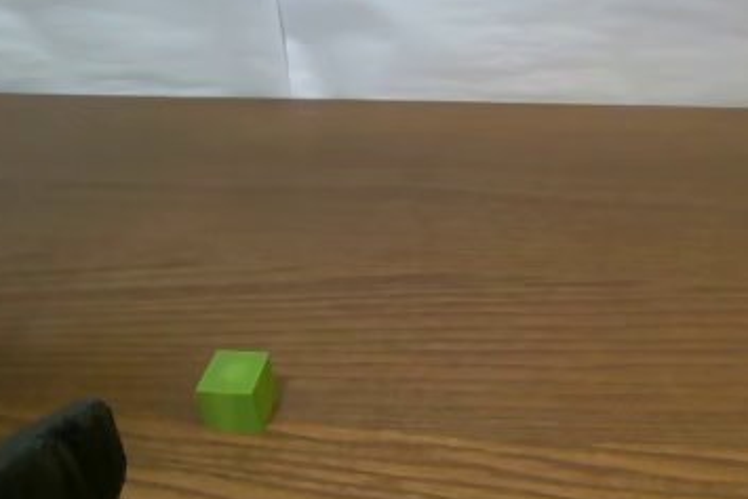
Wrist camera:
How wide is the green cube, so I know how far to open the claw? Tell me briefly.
Somewhere near 36 mm.
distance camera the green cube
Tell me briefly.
Maybe 305 mm.
